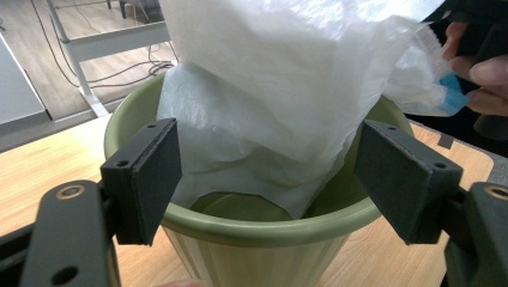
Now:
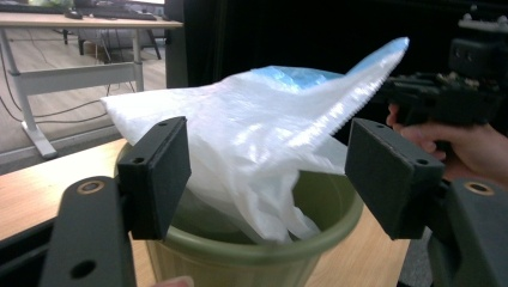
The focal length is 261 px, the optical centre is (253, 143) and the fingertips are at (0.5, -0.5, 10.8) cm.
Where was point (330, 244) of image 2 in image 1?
[359, 224]
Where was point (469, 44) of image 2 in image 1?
out of view
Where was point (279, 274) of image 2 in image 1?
[296, 254]
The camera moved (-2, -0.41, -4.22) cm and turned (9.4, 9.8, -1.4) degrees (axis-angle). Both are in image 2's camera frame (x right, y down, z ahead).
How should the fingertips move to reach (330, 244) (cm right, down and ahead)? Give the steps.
Same point in image 1: (359, 224)
Lens distortion: small
Without the rotation = (359, 224) rotated by (-9.4, -9.8, 1.4) degrees = (313, 270)
Disparity in y = 270 - 244 = 26 px
Pixels from centre = 270 - 143 = 127 px
Depth = (focal length × move down - pixels from centre × move ahead) / disparity = (261 × (-0.41) - 127 × (-4.22)) / 26 = (-107.01 - (-535.94)) / 26 = 428.93 / 26 = 16.5 cm
Right of the camera = (x - centre x) × depth / focal length = (330 - 253) × 16.5 / 261 = 4.9 cm
Down from the camera = (y - centre y) × depth / focal length = (244 - 143) × 16.5 / 261 = 6.4 cm
From the fingertips = (right, down, depth) - fingertips = (4.9, 6.4, 16.5) - (0.5, -0.5, 10.8) = (4.4, 6.9, 5.7) cm
Between the fingers? no
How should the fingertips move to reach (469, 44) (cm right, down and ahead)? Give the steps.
Same point in image 1: out of view, so can't triangulate
Estimated depth ≈ 22.9 cm
Right of the camera ≈ 19.1 cm
Down from the camera ≈ -8.8 cm
From the fingertips = (right, down, depth) - fingertips = (19.1, -8.8, 22.9) - (0.5, -0.5, 10.8) = (18.6, -8.3, 12.1) cm
Between the fingers? no
